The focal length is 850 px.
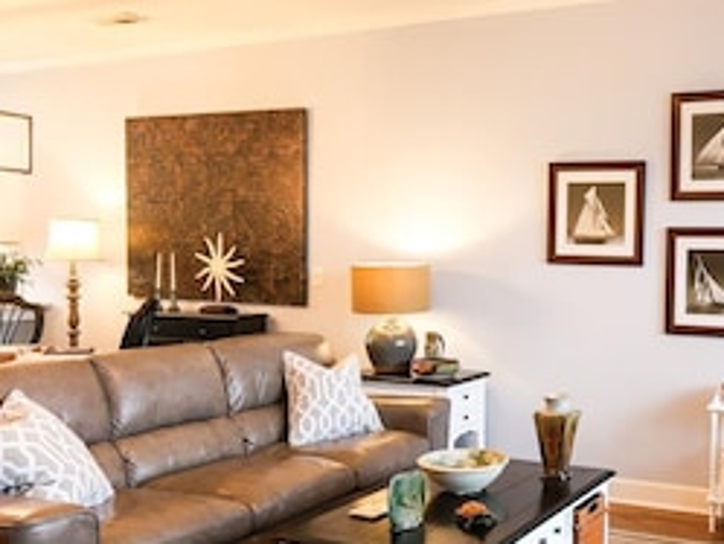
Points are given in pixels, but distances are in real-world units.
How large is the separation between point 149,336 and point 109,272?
114 centimetres

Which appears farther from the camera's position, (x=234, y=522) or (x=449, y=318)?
(x=449, y=318)

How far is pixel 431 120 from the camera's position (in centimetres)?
491

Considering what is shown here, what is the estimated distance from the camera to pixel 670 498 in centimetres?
407

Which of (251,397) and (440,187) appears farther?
(440,187)

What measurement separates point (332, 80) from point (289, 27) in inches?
17.9

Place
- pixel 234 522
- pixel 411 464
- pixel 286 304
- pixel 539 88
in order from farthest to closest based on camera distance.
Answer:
pixel 286 304
pixel 539 88
pixel 411 464
pixel 234 522

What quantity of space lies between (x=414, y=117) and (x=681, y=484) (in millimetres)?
2535

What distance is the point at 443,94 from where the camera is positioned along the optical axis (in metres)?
4.87

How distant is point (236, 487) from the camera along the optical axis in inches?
125

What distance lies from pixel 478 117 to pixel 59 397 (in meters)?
2.55

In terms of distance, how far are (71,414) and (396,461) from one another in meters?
1.25

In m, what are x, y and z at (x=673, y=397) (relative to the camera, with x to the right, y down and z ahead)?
(1.59, 0.64, 4.09)

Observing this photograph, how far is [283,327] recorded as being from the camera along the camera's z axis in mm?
5596

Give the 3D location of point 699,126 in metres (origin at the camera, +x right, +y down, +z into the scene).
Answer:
(1.68, -0.73, 3.99)

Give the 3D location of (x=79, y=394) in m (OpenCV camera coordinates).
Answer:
(-1.00, 0.46, 3.44)

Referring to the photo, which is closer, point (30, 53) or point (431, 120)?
point (431, 120)

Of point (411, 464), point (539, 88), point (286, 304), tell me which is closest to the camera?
point (411, 464)

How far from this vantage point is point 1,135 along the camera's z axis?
14.8 ft

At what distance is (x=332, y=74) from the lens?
531 cm

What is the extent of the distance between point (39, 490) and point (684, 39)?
11.1ft

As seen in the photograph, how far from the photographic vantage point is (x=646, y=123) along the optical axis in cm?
416

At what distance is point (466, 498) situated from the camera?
9.19ft
